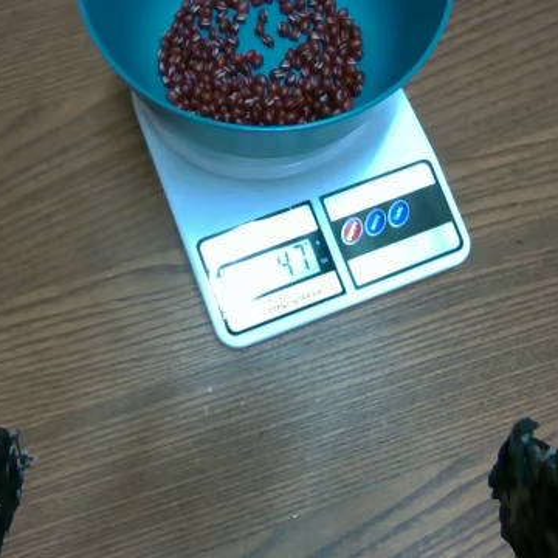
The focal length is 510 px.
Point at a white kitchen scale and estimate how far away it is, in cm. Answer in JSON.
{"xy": [323, 227], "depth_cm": 28.0}
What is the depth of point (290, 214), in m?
0.280
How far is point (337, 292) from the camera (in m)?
0.277
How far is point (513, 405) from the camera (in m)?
0.278
